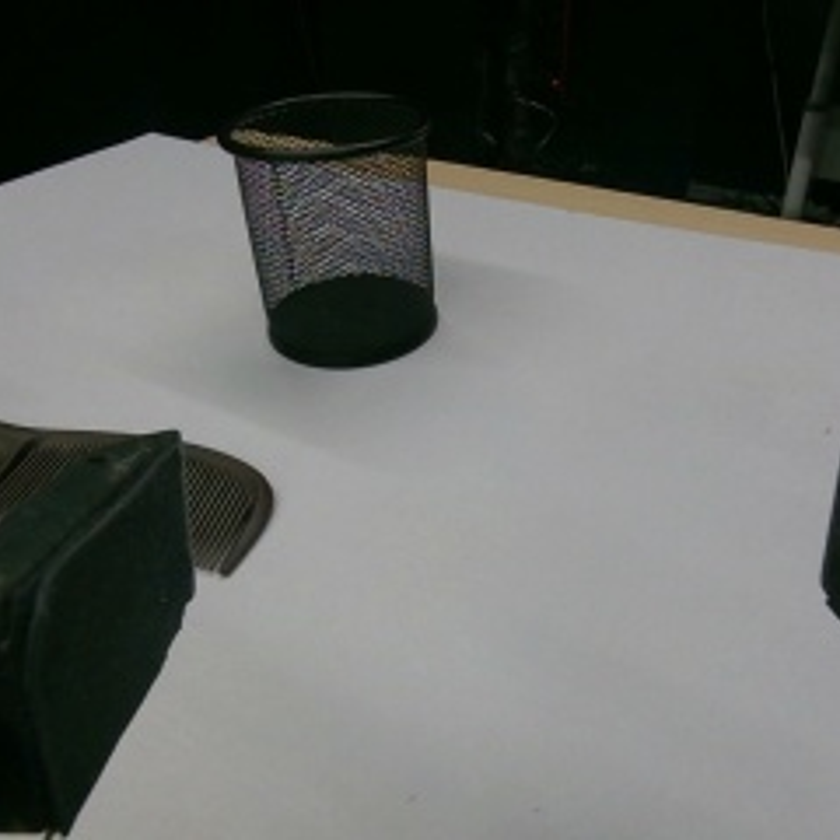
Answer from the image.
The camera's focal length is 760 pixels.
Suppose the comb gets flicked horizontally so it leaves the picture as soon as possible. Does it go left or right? left
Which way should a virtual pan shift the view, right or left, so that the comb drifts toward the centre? left
